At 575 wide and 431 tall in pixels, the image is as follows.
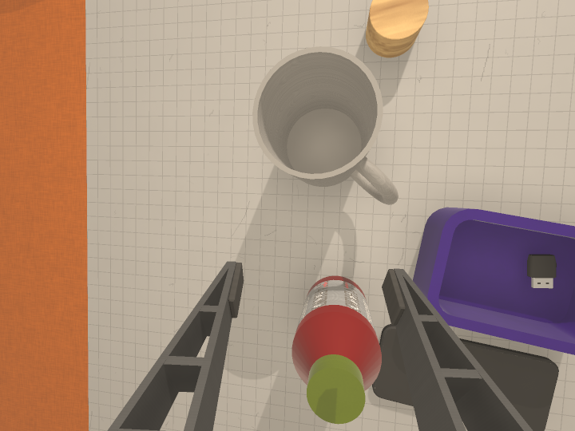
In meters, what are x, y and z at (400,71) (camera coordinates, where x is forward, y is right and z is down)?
(0.258, 0.100, -0.127)

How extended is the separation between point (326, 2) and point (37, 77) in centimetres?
171.6

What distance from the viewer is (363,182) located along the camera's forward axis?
240mm

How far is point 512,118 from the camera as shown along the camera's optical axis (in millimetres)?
246

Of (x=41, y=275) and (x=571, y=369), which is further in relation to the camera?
(x=41, y=275)

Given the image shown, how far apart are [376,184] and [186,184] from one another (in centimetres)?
19.7

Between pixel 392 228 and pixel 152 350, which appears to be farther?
pixel 152 350

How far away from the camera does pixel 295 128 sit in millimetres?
272

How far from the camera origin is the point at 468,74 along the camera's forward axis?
0.250m

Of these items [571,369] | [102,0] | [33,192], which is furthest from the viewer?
[33,192]

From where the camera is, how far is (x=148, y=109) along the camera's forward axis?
0.300 metres

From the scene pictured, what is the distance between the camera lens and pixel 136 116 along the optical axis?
30.3cm

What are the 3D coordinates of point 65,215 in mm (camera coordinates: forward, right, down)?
(1400, -1059, 2)

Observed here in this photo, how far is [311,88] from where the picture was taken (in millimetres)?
218

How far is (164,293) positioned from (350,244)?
198mm

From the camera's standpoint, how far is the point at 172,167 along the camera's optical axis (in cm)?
29.9

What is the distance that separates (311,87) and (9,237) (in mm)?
1885
